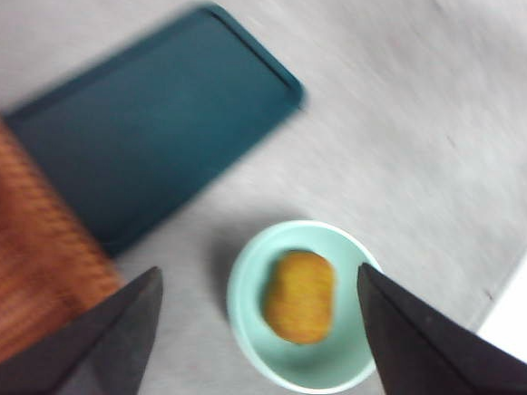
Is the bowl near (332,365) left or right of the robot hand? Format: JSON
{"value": "right"}
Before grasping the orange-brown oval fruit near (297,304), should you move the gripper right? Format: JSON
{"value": true}
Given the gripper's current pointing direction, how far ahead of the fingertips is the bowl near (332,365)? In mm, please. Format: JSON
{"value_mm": 139}
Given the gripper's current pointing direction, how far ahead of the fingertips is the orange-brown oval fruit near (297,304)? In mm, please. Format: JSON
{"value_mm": 151}
